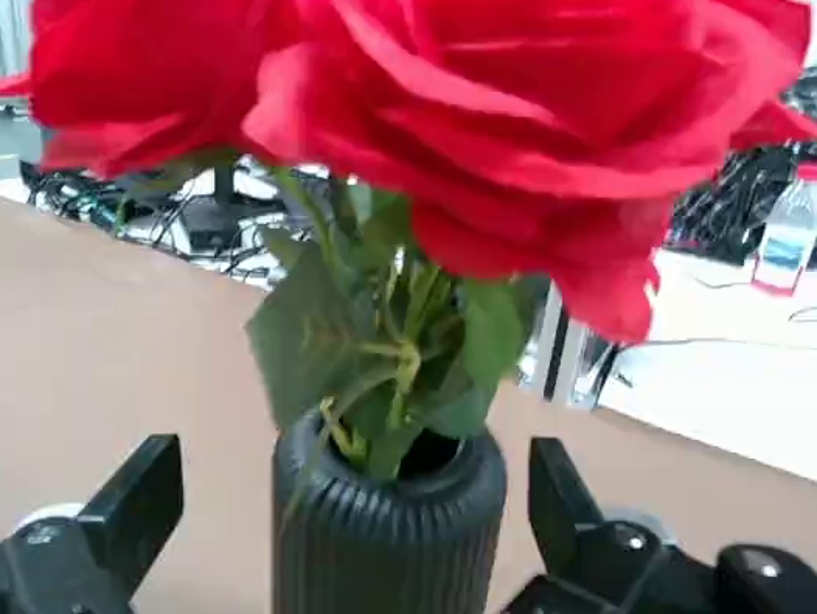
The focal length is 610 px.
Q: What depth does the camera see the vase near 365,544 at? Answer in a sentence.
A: The z-distance from the camera to the vase near 365,544 is 0.185 m.
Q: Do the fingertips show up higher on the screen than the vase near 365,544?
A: Yes.
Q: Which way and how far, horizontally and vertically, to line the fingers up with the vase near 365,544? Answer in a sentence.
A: Aiming the tool tip at the vase near 365,544 without moving forward requires 0.000 m to the right and 0.044 m down.
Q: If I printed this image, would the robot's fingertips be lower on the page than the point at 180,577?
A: No.
